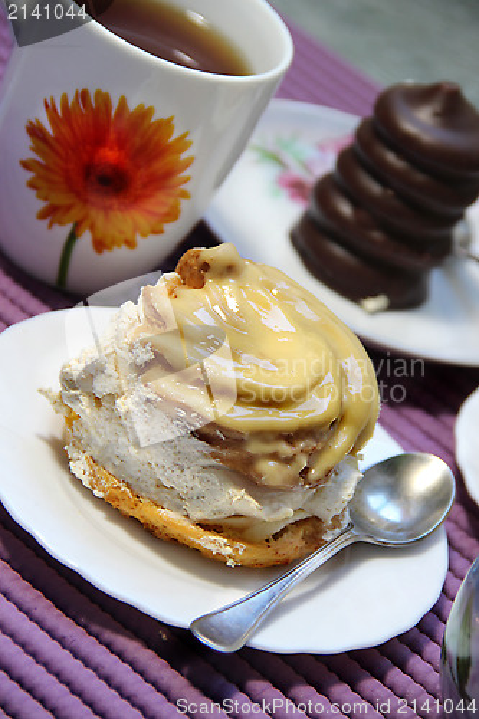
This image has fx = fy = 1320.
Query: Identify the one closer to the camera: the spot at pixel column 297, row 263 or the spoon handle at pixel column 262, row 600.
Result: The spoon handle at pixel column 262, row 600.
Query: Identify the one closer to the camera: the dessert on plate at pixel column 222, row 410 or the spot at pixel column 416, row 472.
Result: The dessert on plate at pixel column 222, row 410.
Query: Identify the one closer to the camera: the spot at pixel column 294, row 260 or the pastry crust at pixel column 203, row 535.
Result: The pastry crust at pixel column 203, row 535.
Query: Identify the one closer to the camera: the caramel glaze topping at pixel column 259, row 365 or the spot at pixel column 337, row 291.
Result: The caramel glaze topping at pixel column 259, row 365.
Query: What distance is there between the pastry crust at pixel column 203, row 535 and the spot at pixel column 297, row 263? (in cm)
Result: About 17.6 centimeters.
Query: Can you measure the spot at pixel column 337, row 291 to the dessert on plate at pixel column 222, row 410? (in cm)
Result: About 16.9 centimeters.
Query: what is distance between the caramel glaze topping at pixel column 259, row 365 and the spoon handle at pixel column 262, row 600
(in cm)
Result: About 6.2 centimeters.
